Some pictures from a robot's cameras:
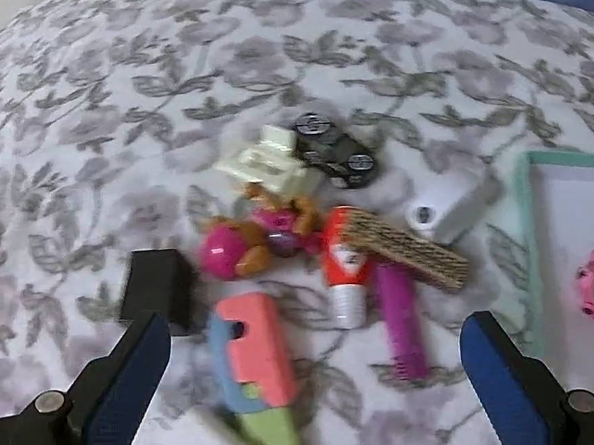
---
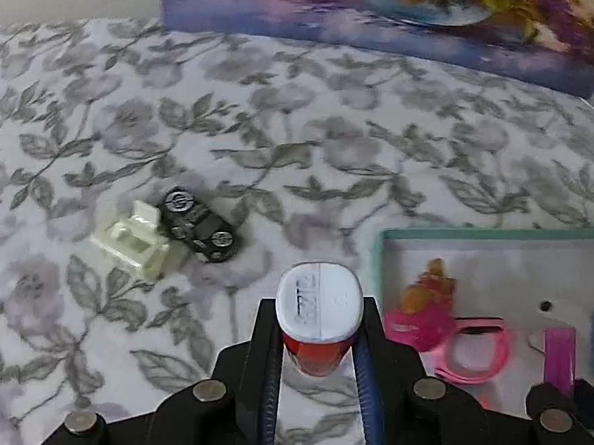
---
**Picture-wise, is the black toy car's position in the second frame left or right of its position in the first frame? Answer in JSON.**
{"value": "left"}

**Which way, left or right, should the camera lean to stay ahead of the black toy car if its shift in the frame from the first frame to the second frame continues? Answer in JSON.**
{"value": "left"}

